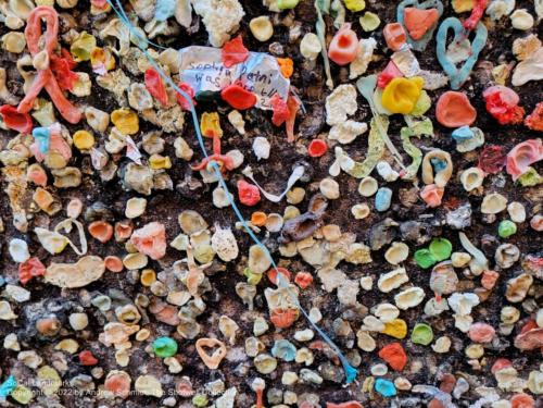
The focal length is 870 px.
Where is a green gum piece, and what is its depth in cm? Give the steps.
Pixel: (379, 120)
Opposite edges: (363, 76), (402, 169)
Apparent size = sqrt((402 - 363)**2 + (169 - 76)**2) = 101 px
Physical size ~ 8.1 cm
Depth = focal length * physical size / apparent size = 870 * 8.1 / 101 = 69.8 cm
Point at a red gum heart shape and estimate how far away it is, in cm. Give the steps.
Pixel: (238, 97)
Opposite edges: (221, 91), (255, 103)
Apparent size = sqrt((255 - 221)**2 + (103 - 91)**2) = 36 px
Physical size ~ 3.0 cm
Depth = focal length * physical size / apparent size = 870 * 3.0 / 36 = 72.5 cm
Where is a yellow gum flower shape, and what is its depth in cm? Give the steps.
Pixel: (402, 95)
Opposite edges: (384, 107), (422, 79)
Apparent size = sqrt((422 - 384)**2 + (107 - 79)**2) = 47 px
Physical size ~ 3.7 cm
Depth = focal length * physical size / apparent size = 870 * 3.7 / 47 = 68.5 cm
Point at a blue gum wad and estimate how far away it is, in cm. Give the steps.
Pixel: (458, 36)
Opposite edges: (455, 89), (461, 22)
Apparent size = sqrt((461 - 455)**2 + (89 - 22)**2) = 67 px
Physical size ~ 5.4 cm
Depth = focal length * physical size / apparent size = 870 * 5.4 / 67 = 70.1 cm
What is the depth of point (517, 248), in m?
0.71
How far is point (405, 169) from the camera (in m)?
0.71
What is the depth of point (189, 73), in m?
0.70
